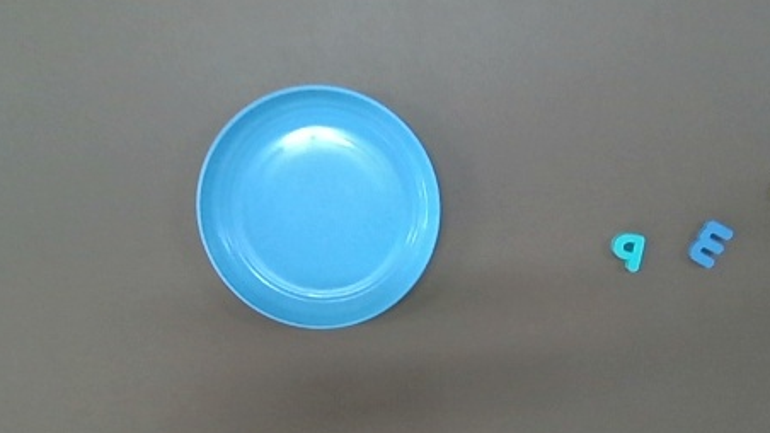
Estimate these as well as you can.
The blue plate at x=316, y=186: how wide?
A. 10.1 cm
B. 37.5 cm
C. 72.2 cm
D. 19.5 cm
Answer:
D
